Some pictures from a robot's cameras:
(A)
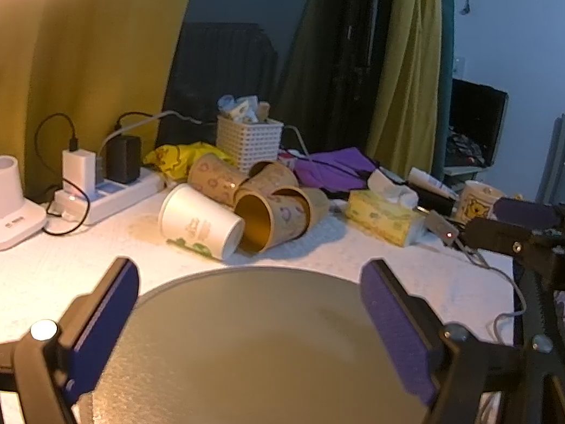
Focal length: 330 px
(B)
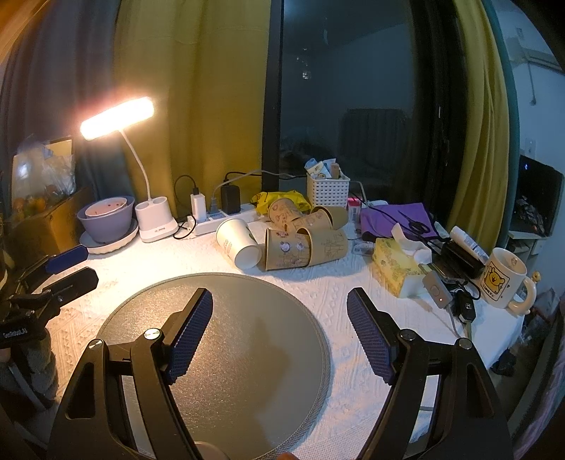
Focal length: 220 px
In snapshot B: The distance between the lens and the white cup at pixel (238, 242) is 353 millimeters.
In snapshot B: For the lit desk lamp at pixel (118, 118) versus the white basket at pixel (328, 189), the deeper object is the white basket.
